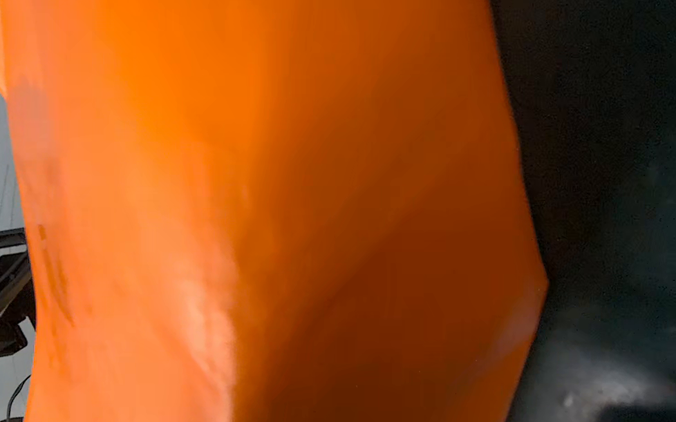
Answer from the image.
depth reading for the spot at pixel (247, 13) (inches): 2.3
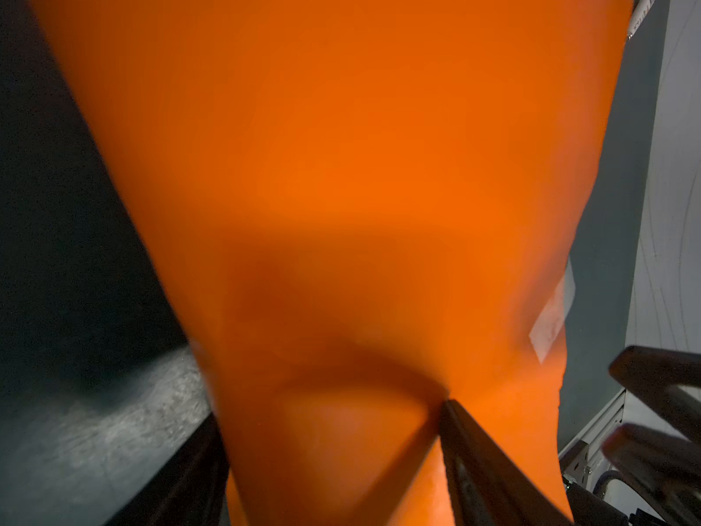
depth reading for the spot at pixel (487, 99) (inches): 2.5
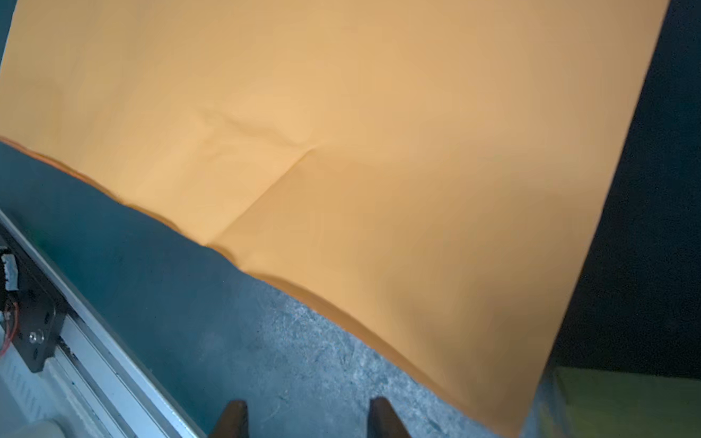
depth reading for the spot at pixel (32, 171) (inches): 13.2
